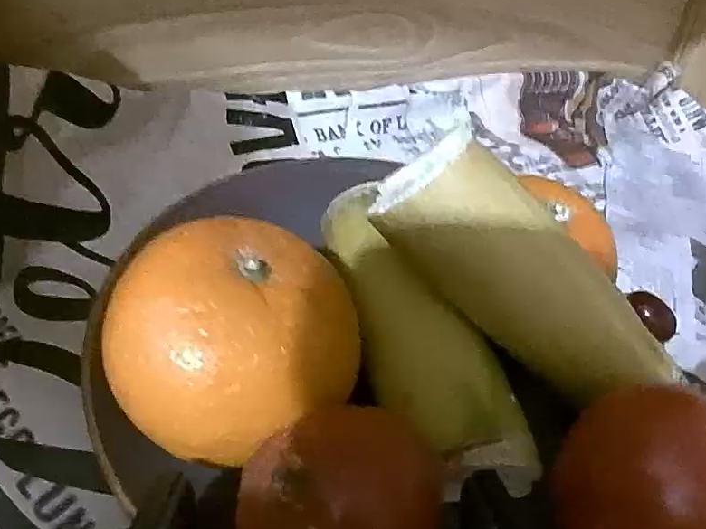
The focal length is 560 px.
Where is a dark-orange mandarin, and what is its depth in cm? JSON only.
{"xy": [338, 502], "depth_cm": 10.2}
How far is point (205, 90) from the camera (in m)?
0.259
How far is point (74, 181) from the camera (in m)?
0.207
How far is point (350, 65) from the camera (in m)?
0.294
